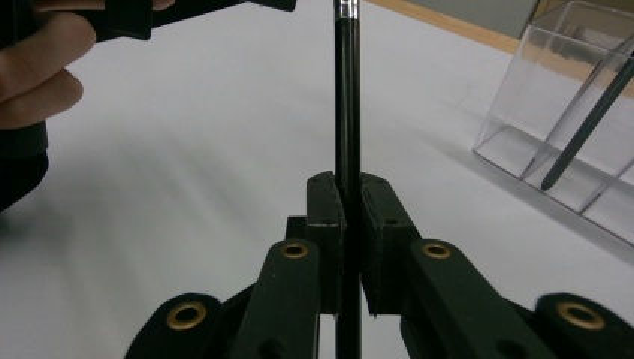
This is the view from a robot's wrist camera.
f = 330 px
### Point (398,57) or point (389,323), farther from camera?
point (398,57)

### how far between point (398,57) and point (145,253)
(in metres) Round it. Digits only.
0.32

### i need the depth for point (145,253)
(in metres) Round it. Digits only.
0.20

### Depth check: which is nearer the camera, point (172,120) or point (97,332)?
point (97,332)

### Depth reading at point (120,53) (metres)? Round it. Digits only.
0.38

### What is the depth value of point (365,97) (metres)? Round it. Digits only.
0.32

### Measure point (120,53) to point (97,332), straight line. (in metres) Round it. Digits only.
0.34

